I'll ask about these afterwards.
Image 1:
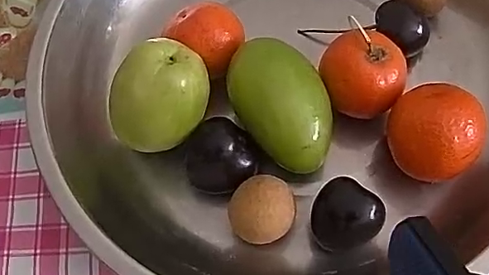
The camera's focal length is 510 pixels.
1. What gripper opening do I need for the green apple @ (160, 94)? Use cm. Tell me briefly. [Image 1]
Somewhere near 3.6 cm.
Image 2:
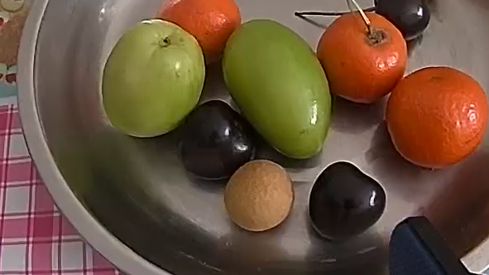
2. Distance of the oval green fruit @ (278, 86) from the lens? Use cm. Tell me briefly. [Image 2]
17.8 cm, roughly.
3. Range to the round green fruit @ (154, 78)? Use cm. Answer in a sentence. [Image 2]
The depth is 17.1 cm.
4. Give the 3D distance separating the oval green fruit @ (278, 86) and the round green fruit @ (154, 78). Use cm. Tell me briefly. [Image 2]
~4.4 cm
